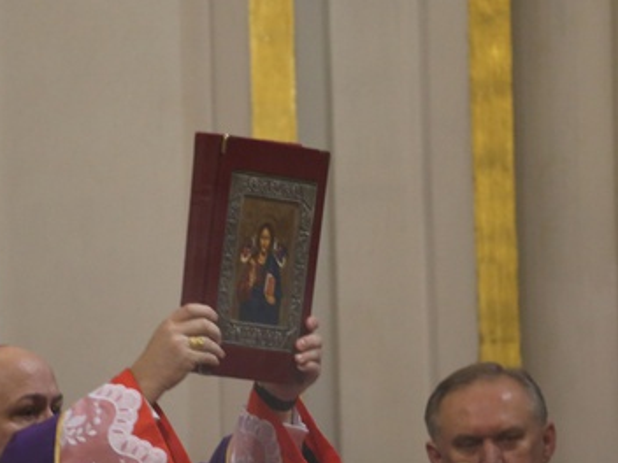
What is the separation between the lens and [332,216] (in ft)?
39.2

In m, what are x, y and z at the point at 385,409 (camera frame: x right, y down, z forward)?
(0.21, 0.49, 11.72)

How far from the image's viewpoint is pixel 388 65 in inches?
474

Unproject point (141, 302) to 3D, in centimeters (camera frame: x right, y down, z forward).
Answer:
(-44, 19, 1118)

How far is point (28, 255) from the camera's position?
11248 millimetres

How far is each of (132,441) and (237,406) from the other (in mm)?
3665

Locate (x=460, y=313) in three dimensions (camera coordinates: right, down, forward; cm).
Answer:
(43, 23, 1194)

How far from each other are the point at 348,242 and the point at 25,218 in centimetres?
107

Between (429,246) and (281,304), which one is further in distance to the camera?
(429,246)

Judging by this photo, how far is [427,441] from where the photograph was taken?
1172 cm

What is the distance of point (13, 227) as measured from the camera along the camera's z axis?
11256mm

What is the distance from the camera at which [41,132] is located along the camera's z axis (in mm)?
11308

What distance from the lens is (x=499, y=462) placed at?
33.4ft

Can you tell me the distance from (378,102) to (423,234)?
398mm

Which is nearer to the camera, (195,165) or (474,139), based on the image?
(195,165)

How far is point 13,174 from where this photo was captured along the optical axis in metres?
11.3

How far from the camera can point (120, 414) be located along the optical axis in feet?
25.8

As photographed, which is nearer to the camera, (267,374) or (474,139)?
(267,374)

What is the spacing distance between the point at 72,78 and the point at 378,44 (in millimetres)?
1092

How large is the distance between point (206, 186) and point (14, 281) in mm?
3137

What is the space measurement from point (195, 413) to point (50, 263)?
554 mm
